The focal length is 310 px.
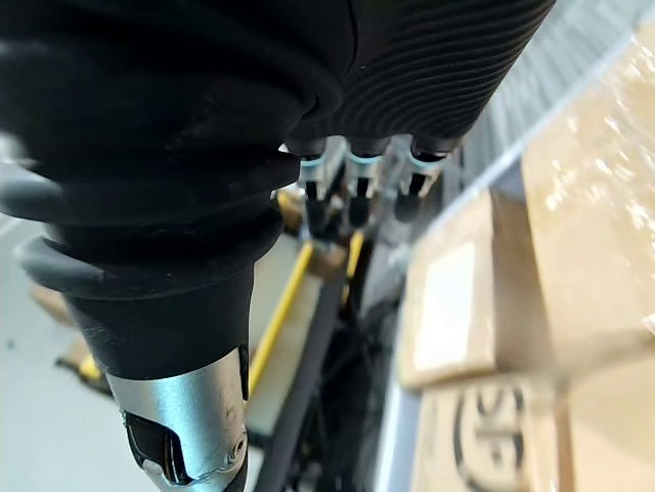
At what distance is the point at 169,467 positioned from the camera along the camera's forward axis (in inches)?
3.06

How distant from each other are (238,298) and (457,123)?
0.251 ft

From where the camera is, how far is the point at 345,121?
8.6cm

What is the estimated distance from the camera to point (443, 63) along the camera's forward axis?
6.5cm

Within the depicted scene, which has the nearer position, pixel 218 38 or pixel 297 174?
pixel 218 38

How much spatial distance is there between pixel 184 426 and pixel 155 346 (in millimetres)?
25

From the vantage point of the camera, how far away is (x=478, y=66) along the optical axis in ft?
0.214

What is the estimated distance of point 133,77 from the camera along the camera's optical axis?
0.041 m

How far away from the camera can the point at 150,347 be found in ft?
0.220

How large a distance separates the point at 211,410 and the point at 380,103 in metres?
0.090

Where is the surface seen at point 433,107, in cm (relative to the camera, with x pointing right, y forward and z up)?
(2.9, 8.0, 3.9)

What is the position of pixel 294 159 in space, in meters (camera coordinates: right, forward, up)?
(-0.006, 0.068, 0.022)

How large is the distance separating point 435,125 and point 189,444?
10.8 centimetres

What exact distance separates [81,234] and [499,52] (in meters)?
0.086

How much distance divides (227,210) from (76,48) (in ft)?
0.103

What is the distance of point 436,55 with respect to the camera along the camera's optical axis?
63mm

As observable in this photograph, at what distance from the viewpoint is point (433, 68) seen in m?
0.066

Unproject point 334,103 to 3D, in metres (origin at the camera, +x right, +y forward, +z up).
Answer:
(0.003, 0.065, 0.033)

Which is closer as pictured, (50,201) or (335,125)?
(50,201)

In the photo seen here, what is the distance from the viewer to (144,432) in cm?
7.4

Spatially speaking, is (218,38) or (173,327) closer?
(218,38)
